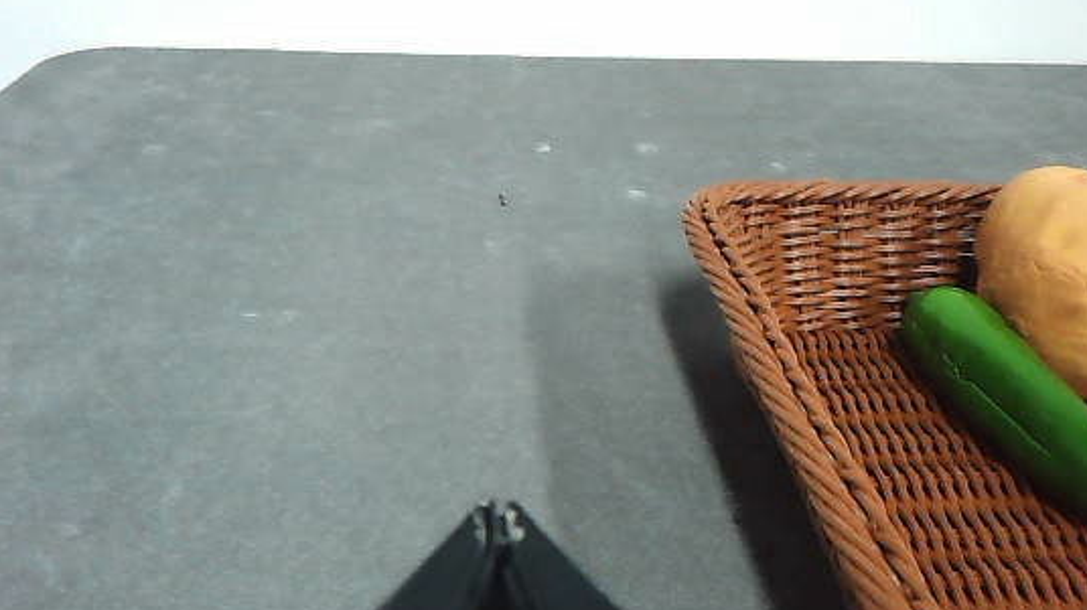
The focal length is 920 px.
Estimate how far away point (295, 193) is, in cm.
50.9
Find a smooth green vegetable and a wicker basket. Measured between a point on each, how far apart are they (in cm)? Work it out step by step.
Smooth green vegetable: at (976, 361), depth ≈ 31.7 cm
Wicker basket: at (990, 600), depth ≈ 26.2 cm
Difference in the image plane ≈ 7.1 cm
Depth difference = 31.7 - 26.2 = 5.5 cm
Total distance = √(difference in the image plane² + depth difference²) = √(7.1² + 5.5²) = 9.0 cm
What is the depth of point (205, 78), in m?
0.677
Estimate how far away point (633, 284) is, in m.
0.435
